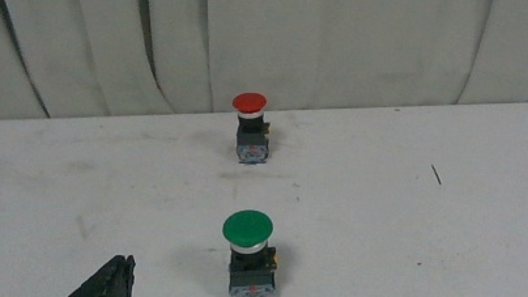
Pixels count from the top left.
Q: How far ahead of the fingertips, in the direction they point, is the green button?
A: 23.2cm
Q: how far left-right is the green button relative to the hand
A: Left: 3.5cm
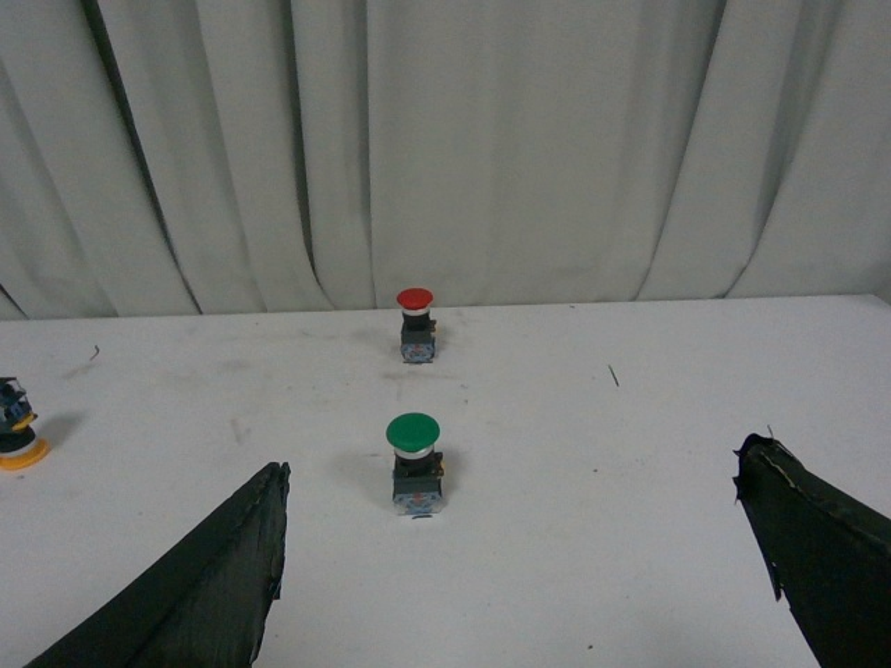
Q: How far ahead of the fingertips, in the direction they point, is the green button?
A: 23.2cm
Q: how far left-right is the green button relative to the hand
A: Left: 3.3cm
